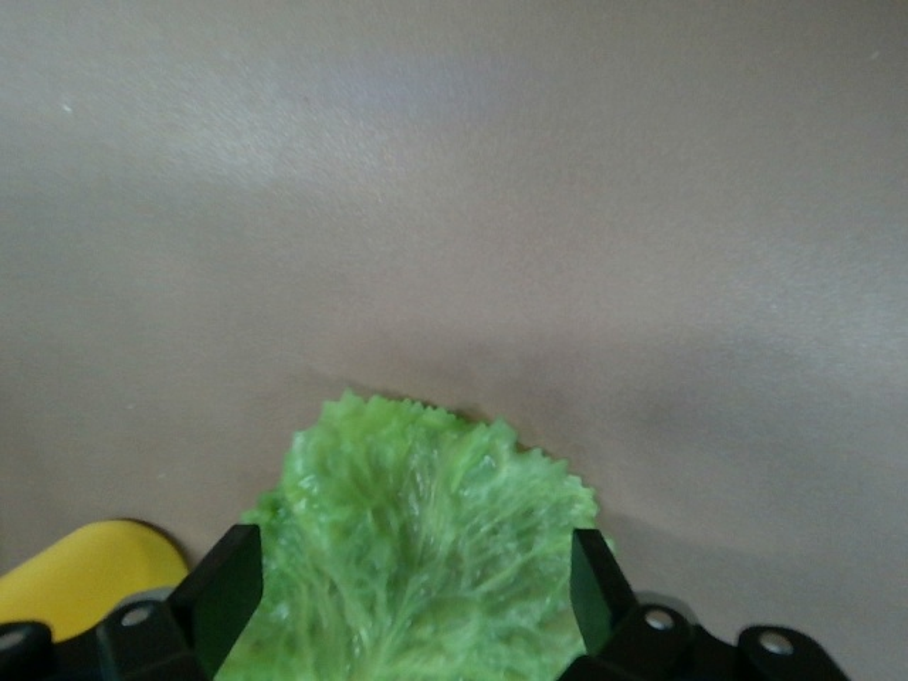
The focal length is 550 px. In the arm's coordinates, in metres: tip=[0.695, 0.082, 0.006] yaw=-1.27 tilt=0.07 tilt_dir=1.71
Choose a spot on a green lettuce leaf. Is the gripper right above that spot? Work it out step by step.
Green lettuce leaf: pixel (417, 532)
Spot straight below the gripper: (421, 542)
Error right in the image ~ 0.000 m
Error up in the image ~ 0.004 m
Image right, in the arm's axes = (cos(yaw), sin(yaw)) = (cos(-1.27), sin(-1.27)) = (0.296, -0.955)
Image up, in the arm's axes = (-sin(yaw), cos(yaw)) = (0.955, 0.296)
Move = error right * image right + error up * image up = 0.000 * (0.296, -0.955) + 0.004 * (0.955, 0.296) = (0.004, 0.001) m
New position = tip + move = (0.695, 0.082) + (0.004, 0.001) = (0.699, 0.083) m
Length of the move = sqrt(0.004**2 + 0.001**2) = 0.004 m
Lined up (within 0.02 m)? 0.004 < 0.02, so yes
